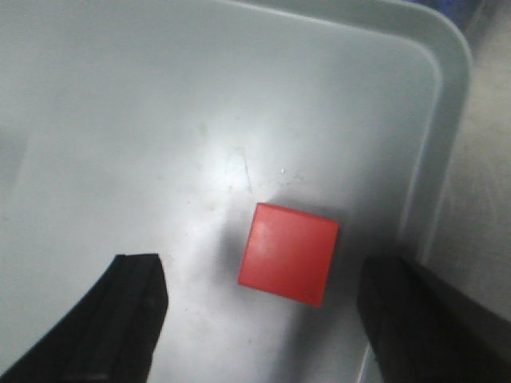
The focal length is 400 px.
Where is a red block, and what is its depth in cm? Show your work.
Location: (289, 253)
Endpoints: (278, 295), (300, 211)
Size in the image = sqrt((300 - 278)**2 + (295 - 211)**2) = 87 px
Real size ~ 3.5 cm
Depth = focal length * real size / size in the image = 400 * 3.5 / 87 = 16.1 cm
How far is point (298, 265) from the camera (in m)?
0.163
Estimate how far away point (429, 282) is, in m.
0.100
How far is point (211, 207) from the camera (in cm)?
19.9
